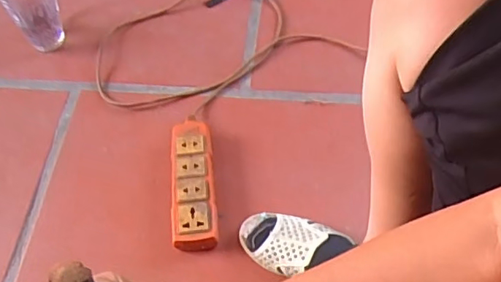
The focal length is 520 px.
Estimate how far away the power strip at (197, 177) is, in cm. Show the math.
Endpoints: (189, 119), (195, 251)
Physical size ~ 19.0 cm
Size in the image = sqrt((195 - 189)**2 + (251 - 119)**2) = 132 px
Distance from the camera = focal length * physical size / size in the image = 520 * 19.0 / 132 = 74.8 cm
